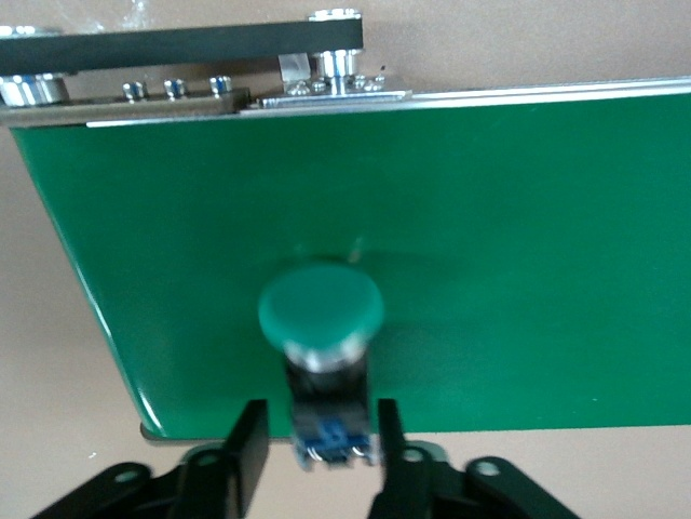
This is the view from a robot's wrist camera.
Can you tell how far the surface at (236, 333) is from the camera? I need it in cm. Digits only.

17.3

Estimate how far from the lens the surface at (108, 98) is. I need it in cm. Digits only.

14.0

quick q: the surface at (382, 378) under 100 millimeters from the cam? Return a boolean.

False

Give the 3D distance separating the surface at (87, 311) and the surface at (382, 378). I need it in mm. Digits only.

190

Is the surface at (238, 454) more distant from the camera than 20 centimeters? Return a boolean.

False

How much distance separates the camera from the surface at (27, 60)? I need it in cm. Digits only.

12.7

